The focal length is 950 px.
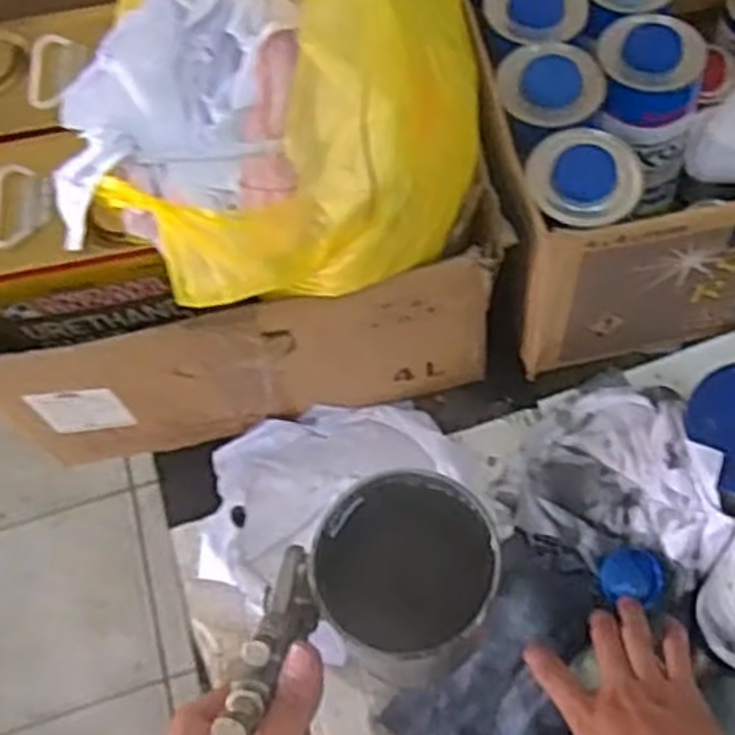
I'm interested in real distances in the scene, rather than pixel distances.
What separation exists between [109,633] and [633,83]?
1.18 meters

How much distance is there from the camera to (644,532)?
0.72 m

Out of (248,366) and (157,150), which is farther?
(248,366)

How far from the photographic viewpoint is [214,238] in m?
0.53

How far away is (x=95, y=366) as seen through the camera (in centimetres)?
66.6

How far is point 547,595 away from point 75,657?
1.00 meters

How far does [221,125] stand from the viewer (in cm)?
54.1

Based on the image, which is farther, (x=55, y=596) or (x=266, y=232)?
(x=55, y=596)

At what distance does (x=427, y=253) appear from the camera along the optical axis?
0.63 meters

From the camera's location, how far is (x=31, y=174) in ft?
2.13

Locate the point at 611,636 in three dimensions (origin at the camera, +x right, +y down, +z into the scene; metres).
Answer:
(0.166, 0.181, 0.643)

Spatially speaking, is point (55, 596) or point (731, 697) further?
point (55, 596)

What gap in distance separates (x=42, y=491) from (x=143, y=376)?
896 millimetres

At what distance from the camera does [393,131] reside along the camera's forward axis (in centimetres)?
54.2

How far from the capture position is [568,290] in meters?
0.69

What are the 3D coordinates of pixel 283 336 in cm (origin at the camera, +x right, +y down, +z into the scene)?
(-5.7, -2.3, 66.9)

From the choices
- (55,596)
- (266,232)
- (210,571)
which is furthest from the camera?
(55,596)

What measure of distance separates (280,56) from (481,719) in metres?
0.47

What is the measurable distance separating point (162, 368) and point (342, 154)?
0.23 m

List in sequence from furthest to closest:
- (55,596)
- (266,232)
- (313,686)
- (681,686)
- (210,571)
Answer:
1. (55,596)
2. (210,571)
3. (681,686)
4. (266,232)
5. (313,686)

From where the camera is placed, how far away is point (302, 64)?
1.753ft

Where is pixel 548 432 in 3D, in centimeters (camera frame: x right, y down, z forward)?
(15.0, 5.2, 77.4)

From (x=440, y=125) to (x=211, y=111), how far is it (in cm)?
14.0
